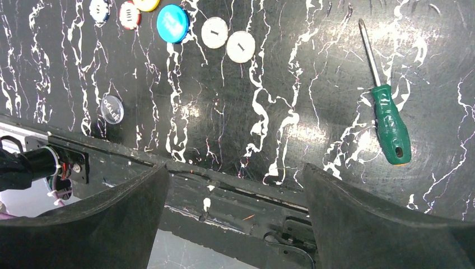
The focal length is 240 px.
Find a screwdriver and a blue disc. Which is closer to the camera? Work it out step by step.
Screwdriver: at (393, 134), depth ≈ 25.0 cm
Blue disc: at (172, 19), depth ≈ 33.8 cm
Depths: 25.0 < 33.8
Answer: screwdriver
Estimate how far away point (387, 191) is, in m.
0.288
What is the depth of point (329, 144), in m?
0.302
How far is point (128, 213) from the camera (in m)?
0.093
